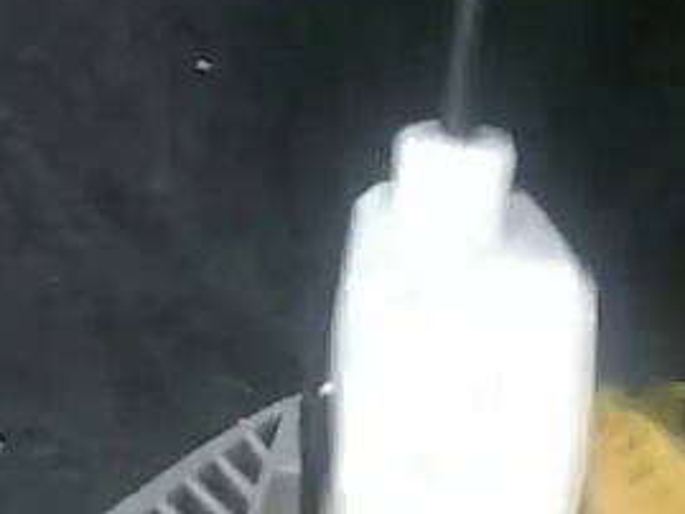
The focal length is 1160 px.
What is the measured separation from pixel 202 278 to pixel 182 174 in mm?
13

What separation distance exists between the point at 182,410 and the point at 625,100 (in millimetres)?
64

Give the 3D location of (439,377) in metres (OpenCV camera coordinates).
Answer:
(0.009, 0.011, 0.101)

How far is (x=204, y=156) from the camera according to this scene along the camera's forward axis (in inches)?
5.14

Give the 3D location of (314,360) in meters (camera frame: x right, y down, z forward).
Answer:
(-0.003, 0.012, 0.139)

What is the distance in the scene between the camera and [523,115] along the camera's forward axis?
12.6 cm

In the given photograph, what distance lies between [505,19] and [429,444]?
48mm

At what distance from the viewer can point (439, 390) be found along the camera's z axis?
0.333ft

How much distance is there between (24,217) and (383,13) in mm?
47

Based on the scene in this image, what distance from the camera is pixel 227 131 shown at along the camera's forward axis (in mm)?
129

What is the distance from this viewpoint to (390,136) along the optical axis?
0.13 m

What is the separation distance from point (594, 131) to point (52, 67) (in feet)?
0.19

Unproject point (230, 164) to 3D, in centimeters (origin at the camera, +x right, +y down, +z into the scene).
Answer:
(-1.2, -1.0, 13.1)

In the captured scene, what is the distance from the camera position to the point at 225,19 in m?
0.12

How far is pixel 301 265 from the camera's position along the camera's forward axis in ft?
0.44

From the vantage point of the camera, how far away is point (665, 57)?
0.12 meters

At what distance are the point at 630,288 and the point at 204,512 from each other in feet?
0.19

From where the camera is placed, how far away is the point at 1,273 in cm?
13.7
